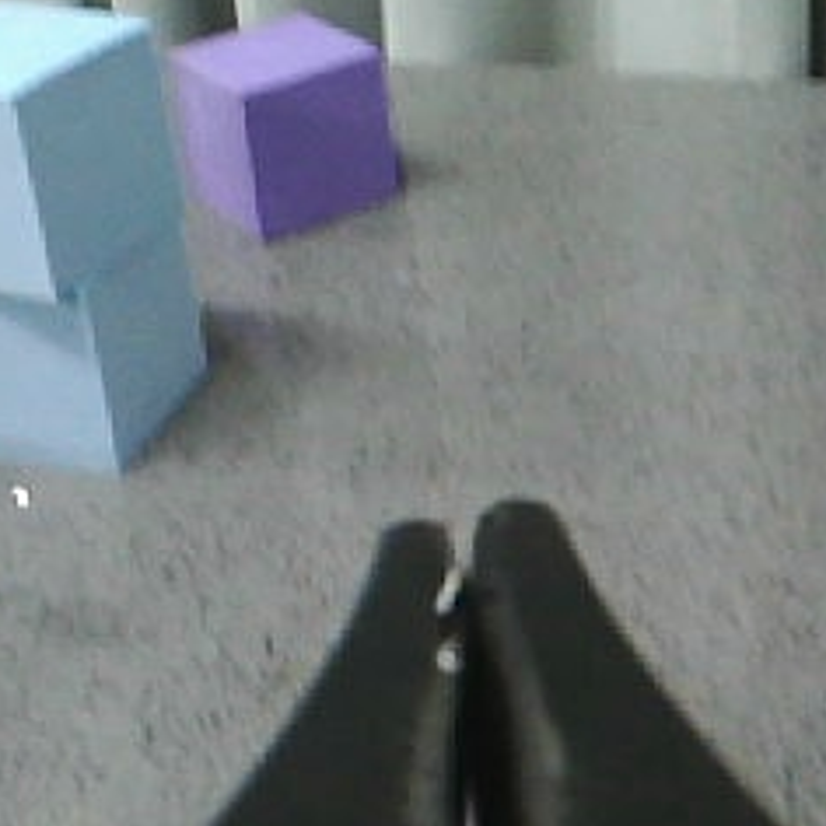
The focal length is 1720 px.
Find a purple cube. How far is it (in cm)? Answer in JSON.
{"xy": [281, 99], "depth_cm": 61.8}
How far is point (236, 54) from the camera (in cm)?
64.2
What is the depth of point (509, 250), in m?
0.613
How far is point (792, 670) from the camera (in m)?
0.407
